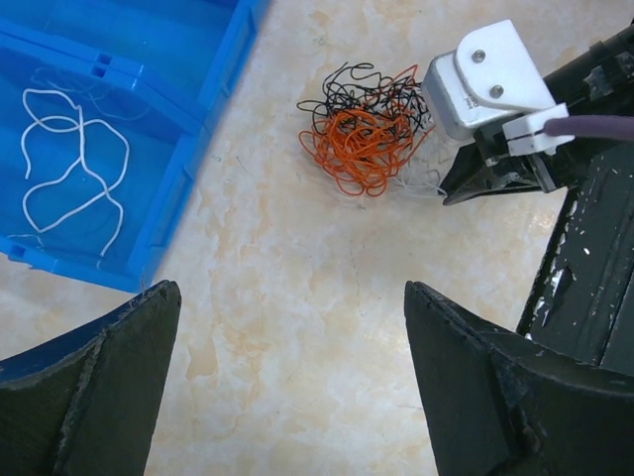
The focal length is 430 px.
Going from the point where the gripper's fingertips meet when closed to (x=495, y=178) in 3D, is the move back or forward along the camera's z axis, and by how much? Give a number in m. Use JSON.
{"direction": "forward", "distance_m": 0.104}

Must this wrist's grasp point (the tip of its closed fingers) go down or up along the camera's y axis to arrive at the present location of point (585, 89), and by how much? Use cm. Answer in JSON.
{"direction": "up", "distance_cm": 9.9}

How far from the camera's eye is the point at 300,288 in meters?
0.39

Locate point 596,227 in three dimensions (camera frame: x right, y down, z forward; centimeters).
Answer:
(24.7, -0.9, 39.2)

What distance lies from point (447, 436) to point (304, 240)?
29.3 cm

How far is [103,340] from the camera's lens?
0.298ft

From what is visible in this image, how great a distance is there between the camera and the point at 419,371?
13.3 cm

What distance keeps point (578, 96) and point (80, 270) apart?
33.3 cm

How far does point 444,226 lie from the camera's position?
0.40 meters

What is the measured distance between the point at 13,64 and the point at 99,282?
7.83 inches

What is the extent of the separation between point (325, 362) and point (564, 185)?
0.763ft

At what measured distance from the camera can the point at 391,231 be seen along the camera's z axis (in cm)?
39.6

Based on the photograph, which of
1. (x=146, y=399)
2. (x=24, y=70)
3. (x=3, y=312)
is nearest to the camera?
(x=146, y=399)

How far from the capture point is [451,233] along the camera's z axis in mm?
395

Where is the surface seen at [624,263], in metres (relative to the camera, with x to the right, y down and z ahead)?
(0.267, 0.022, 0.386)

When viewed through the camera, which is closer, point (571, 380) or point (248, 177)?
point (571, 380)

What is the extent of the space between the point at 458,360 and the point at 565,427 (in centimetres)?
4.0

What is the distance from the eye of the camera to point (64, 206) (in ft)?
1.31

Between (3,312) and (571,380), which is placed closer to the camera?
(571,380)

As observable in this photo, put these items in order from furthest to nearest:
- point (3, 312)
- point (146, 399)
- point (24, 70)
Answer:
point (3, 312) > point (24, 70) > point (146, 399)

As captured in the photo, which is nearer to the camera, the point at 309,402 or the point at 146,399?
the point at 146,399

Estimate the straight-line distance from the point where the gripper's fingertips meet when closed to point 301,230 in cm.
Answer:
24.9

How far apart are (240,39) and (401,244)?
234 millimetres

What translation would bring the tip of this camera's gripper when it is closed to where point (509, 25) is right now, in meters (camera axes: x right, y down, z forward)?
(0.099, -0.118, 0.054)

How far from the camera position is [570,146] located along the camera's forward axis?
0.25 m

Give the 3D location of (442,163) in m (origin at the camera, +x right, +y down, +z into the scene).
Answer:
(0.115, -0.069, 0.403)

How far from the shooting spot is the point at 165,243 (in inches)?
14.49
